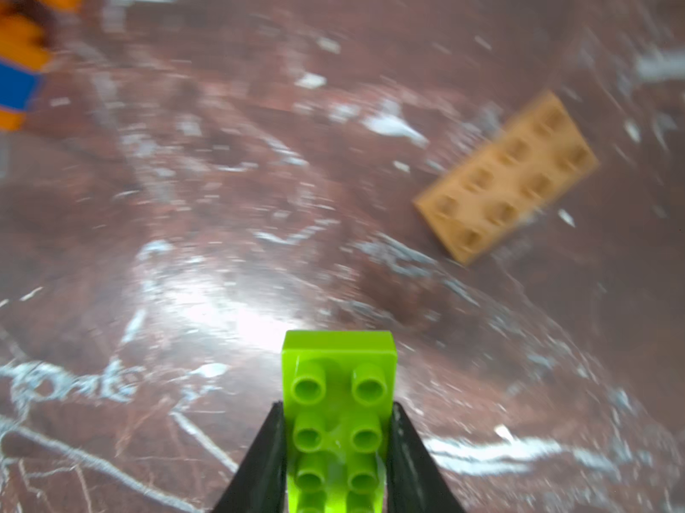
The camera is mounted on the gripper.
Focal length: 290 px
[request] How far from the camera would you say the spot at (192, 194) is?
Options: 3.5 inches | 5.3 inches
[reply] 5.3 inches
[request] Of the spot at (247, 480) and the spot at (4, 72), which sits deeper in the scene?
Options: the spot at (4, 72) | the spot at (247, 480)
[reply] the spot at (4, 72)
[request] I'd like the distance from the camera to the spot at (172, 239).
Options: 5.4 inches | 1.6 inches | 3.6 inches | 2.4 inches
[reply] 5.4 inches
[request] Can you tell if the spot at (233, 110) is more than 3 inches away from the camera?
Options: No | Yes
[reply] Yes
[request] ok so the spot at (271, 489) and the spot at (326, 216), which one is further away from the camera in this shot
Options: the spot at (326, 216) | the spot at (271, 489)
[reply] the spot at (326, 216)
